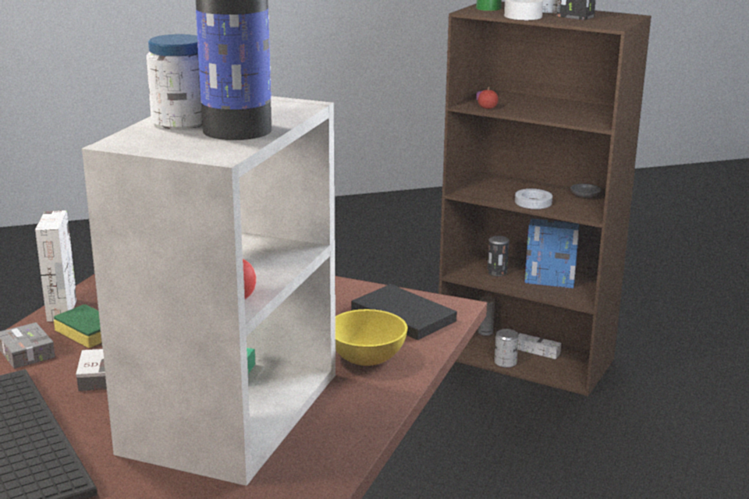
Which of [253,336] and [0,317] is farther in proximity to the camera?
[0,317]

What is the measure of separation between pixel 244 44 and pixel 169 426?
508 mm

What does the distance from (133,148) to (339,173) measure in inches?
147.48

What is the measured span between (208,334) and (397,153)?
3.806 metres

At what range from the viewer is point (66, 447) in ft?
4.694

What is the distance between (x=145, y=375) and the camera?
4.491 ft

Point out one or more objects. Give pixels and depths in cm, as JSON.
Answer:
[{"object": "jar", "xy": [175, 82], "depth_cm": 132.0}, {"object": "bowl", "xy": [368, 334], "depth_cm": 173.8}]

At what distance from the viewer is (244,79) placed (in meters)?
1.282

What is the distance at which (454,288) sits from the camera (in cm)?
358.1

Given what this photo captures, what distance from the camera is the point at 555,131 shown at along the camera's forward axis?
3398 mm

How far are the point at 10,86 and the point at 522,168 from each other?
226.7cm

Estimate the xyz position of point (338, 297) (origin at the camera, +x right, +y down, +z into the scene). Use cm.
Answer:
(-6.6, 8.7, 190.9)

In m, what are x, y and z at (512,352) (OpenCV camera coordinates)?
(0.454, 0.338, 3.472)

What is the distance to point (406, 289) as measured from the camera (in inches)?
76.46

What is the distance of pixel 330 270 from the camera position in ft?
5.121

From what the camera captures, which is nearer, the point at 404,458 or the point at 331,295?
the point at 331,295

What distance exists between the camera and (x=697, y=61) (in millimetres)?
5340

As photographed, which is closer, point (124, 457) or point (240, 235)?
point (240, 235)
